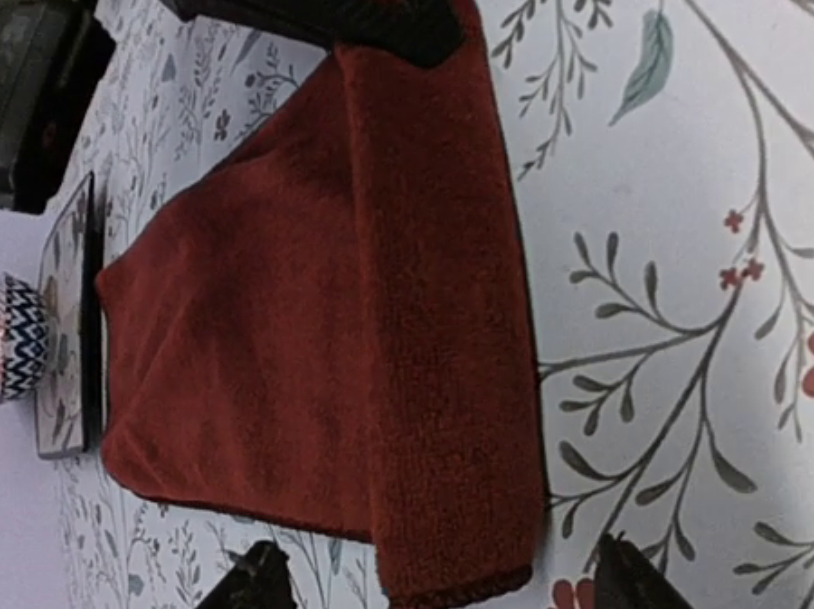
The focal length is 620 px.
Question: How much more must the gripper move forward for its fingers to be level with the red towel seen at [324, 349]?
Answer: 89mm

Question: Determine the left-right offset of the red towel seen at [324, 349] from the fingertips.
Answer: Left: 36mm

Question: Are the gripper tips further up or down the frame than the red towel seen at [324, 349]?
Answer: Down

